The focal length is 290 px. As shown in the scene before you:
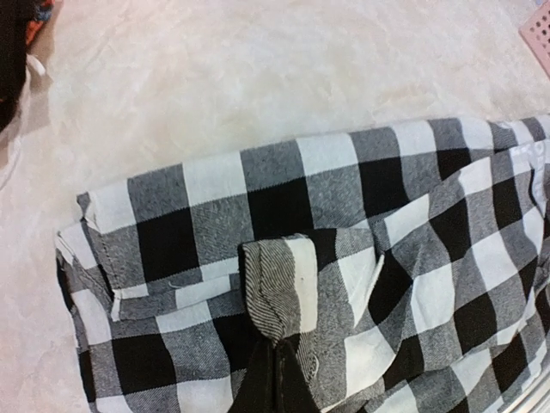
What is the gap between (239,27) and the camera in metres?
0.228

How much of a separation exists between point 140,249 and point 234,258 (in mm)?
62

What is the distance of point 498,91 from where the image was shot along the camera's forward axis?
0.813 feet

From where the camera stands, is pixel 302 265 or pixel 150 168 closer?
pixel 302 265

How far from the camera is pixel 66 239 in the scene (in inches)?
6.84

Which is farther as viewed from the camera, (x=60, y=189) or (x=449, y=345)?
(x=60, y=189)

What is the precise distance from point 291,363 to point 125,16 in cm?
31.0

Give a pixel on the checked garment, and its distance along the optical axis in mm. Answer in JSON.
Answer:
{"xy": [284, 198], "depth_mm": 186}

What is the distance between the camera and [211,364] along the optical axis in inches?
6.66

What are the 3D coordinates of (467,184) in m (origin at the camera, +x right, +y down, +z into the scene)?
(0.150, -0.013, 0.191)

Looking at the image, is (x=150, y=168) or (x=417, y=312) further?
(x=150, y=168)

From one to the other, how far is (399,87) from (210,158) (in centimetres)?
17.6

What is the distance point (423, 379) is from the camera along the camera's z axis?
0.163 m

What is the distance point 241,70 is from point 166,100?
65 mm

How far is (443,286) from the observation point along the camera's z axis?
0.178 m

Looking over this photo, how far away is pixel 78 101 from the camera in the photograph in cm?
20.3

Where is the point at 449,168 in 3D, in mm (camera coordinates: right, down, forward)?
(138, -26, 200)

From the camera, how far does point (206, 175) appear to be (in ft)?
0.598
